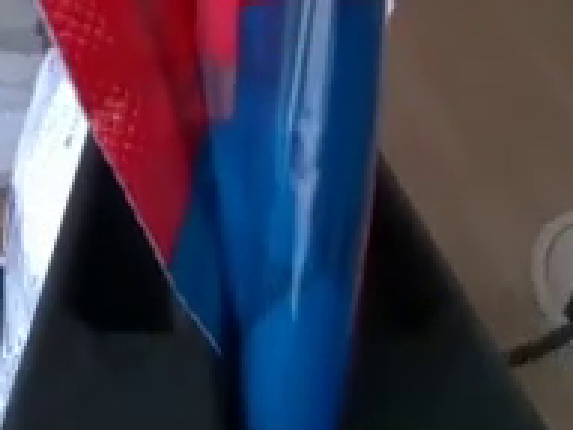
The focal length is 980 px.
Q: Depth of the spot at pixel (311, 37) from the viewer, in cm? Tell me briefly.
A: The camera is 6.8 cm from the spot at pixel (311, 37).
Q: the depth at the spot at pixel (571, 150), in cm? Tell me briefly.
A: The depth is 37.5 cm.
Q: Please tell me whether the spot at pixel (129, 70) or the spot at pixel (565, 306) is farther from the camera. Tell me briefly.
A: The spot at pixel (565, 306) is the farther one.
